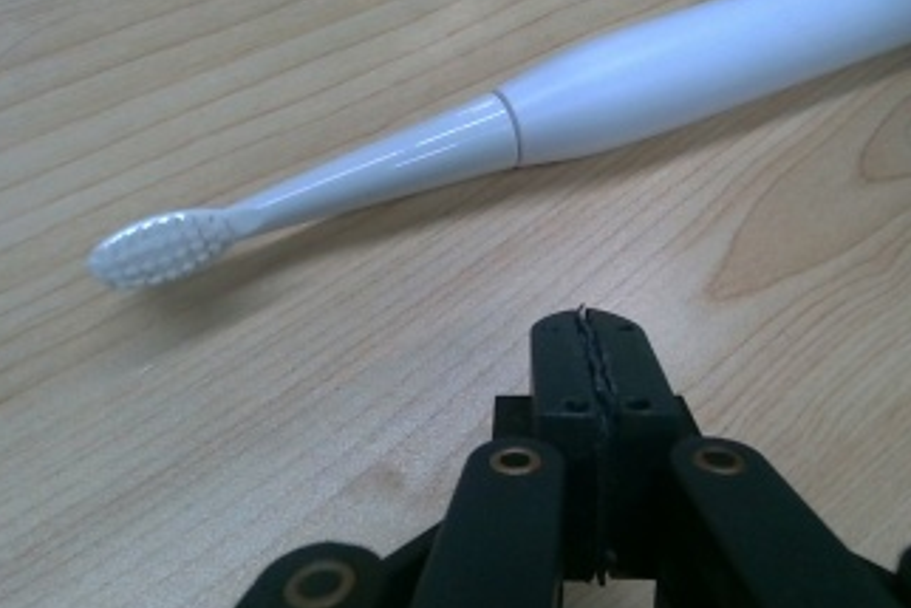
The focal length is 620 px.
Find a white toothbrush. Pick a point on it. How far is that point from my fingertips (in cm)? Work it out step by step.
Where the fingertips would meet: pixel (570, 369), depth ~ 11.4 cm
White toothbrush: pixel (677, 66), depth ~ 13.2 cm
Forward = object depth - fingertip depth = 13.2 - 11.4 = 1.8 cm
Right of the fingertips ~ 2.5 cm
Down from the fingertips ~ -6.4 cm
Straight-line distance = sqrt(forward**2 + right**2 + down**2) = sqrt(1.8**2 + 2.5**2 + (-6.4)**2) = 7.1 cm
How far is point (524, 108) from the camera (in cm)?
12.4
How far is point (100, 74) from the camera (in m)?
0.139
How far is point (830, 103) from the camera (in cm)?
16.0
